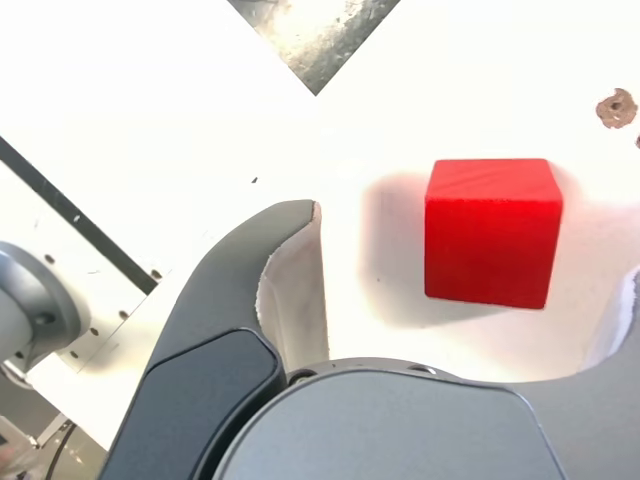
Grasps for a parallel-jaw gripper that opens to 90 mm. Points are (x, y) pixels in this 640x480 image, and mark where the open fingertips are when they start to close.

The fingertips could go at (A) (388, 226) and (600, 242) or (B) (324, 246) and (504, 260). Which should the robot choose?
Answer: A

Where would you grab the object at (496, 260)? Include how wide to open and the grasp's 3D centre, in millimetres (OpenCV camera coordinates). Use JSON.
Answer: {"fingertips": [[404, 212], [580, 219]], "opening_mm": 62, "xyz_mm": [64, -9, 148]}

